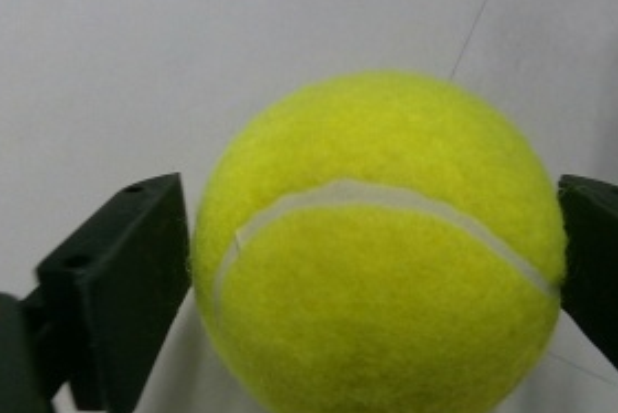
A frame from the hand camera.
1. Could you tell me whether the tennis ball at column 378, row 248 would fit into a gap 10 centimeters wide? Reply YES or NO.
YES
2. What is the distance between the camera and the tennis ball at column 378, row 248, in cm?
5.8 centimeters
